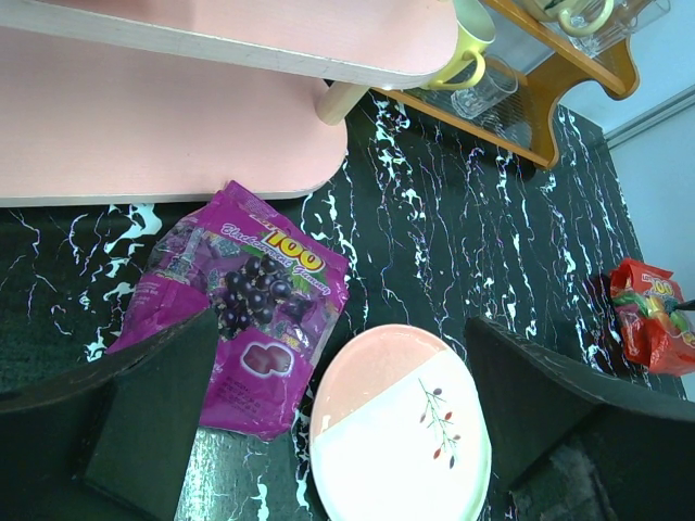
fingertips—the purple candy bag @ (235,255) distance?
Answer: 0.182 meters
